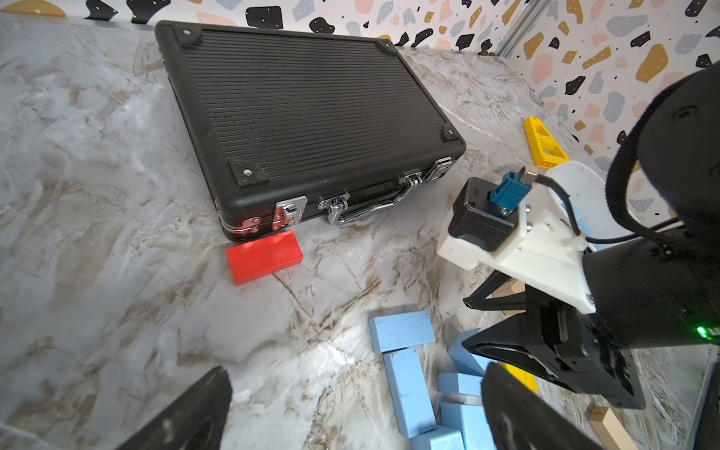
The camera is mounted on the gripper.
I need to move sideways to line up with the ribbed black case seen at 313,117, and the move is 4.2 centimeters left.
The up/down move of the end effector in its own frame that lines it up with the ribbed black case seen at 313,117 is 7.1 centimeters up.
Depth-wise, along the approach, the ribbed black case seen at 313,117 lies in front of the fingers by 20.9 centimeters.
